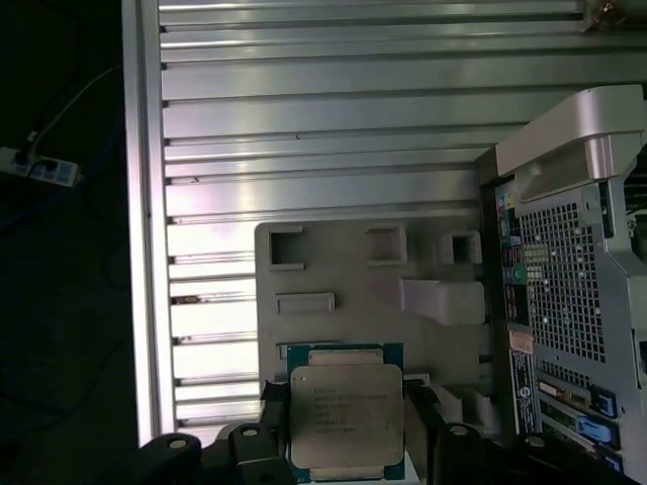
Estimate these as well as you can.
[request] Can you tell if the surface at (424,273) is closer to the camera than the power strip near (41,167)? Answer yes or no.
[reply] Yes.
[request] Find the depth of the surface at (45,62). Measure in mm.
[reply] About 1222 millimeters.
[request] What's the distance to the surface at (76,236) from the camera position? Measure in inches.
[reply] About 46.6 inches.
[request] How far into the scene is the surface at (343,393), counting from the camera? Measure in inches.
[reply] About 5.9 inches.
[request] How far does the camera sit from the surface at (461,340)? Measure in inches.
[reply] About 15.6 inches.
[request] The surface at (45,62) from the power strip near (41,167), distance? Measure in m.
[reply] About 0.335 meters.
